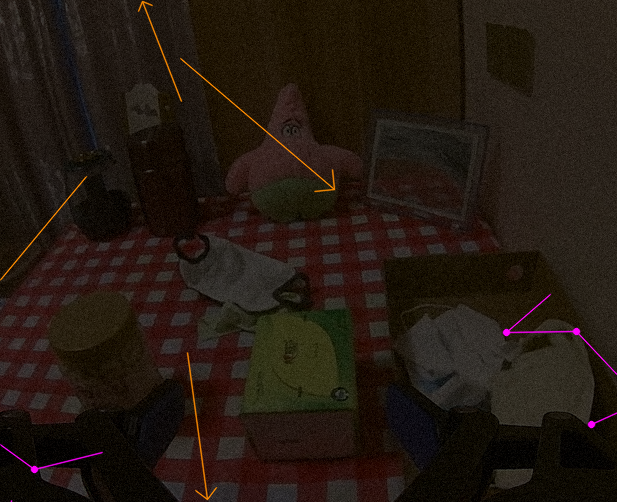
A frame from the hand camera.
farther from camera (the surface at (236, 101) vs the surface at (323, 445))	surface at (236, 101)
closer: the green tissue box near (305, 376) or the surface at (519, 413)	surface at (519, 413)
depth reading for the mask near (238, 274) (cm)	63.0
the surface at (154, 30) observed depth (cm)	148.3
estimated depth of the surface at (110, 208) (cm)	79.3
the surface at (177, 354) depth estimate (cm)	52.5
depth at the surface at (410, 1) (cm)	69.7
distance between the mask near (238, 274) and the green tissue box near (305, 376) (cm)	29.6
